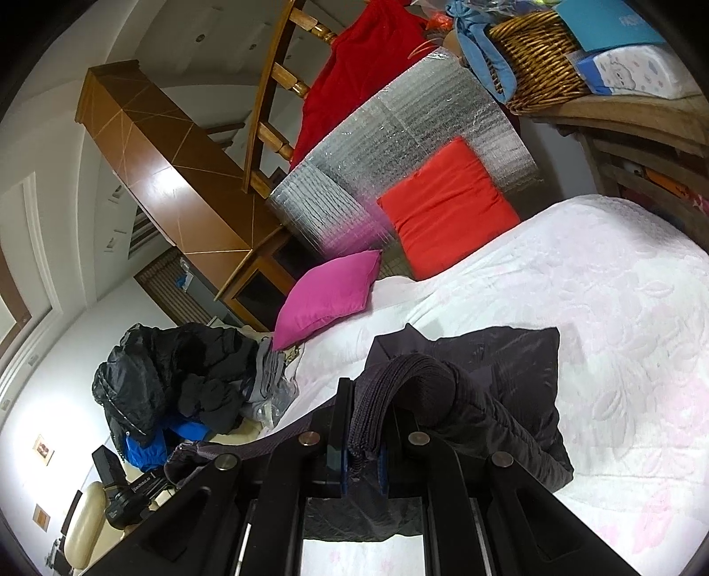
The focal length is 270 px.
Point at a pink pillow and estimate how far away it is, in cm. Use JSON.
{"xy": [333, 290], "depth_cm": 77.9}
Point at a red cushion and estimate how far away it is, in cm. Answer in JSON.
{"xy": [446, 211], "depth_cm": 77.1}
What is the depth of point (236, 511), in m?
0.053
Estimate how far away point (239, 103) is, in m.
2.387
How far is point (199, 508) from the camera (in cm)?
4.9
